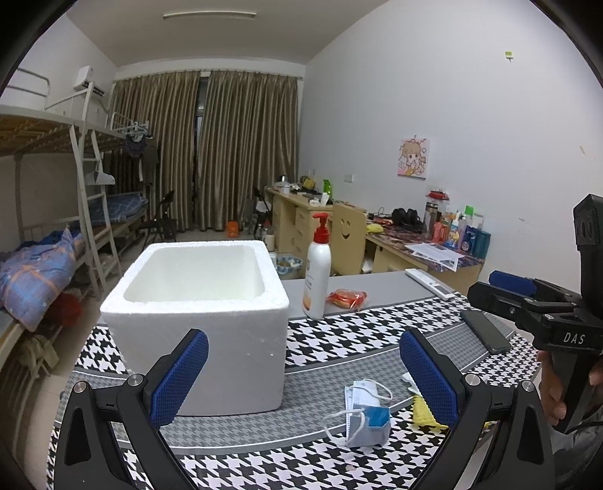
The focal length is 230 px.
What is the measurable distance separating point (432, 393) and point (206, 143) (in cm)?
387.8

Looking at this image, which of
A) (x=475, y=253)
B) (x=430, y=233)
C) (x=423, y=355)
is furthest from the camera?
(x=430, y=233)

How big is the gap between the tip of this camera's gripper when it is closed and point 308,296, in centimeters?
30.4

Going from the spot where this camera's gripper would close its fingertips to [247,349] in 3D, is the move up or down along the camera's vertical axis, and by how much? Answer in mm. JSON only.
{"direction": "down", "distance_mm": 42}

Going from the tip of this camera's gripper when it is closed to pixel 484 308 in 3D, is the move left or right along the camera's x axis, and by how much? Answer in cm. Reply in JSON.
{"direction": "right", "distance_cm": 12.5}

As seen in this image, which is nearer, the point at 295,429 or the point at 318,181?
the point at 295,429

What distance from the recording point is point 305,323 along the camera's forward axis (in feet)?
1.396

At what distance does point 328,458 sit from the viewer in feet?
0.608

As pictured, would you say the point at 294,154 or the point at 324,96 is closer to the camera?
the point at 324,96

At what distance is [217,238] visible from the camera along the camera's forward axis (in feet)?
10.717

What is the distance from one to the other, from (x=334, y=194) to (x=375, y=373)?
2.524 metres

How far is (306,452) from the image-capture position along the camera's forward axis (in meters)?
0.192

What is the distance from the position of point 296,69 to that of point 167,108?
2268 mm

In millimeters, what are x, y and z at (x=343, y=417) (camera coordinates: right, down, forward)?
(50, 193, 241)

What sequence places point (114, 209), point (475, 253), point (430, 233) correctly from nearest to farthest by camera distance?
point (475, 253), point (430, 233), point (114, 209)

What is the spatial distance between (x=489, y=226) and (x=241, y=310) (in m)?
1.355

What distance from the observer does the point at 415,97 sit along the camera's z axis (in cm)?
128.2

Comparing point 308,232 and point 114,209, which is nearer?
point 308,232

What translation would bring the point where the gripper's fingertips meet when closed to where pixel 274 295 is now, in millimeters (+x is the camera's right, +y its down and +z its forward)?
(-25, -6, 70)

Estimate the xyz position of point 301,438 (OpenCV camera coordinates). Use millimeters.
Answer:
(-3, 201, 210)

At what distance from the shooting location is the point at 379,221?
4.768 feet

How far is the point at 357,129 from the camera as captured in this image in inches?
80.41

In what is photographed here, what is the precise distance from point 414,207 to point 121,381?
1.777 m

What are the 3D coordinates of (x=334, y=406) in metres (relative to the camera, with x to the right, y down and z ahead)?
(0.040, 0.186, 0.256)

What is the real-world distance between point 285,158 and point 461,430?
4.004 metres

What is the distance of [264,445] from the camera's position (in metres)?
0.196

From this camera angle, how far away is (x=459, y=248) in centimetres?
108.9
